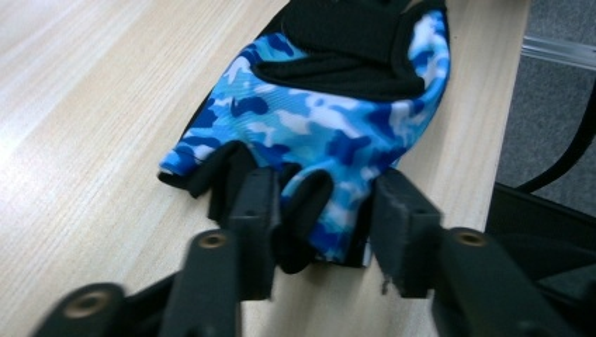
1. At what distance from the camera does the surface at x=269, y=236 appear? Round it. Don't use digits.
Seven centimetres
2. What distance separates the glove seen at x=331, y=120 from the camera? Round it. Don't use digits.
Ten centimetres
3. Measure the straight-line distance from the surface at x=27, y=270 to the glove seen at x=331, y=120. Round it. Don't use digits.
Twelve centimetres
4. Would you say the surface at x=256, y=170 or the surface at x=177, y=304 is farther from the camera?
The surface at x=256, y=170
5. Is the surface at x=31, y=267 nearer than 23 centimetres to the camera or not? Reply YES or NO.
YES
6. Is the surface at x=270, y=195 nearer to the point the photo was taken from than the surface at x=446, y=153? Reply YES or NO.
YES
7. Let me know the depth of the surface at x=27, y=270. Round it. Don't use digits.
Eleven centimetres
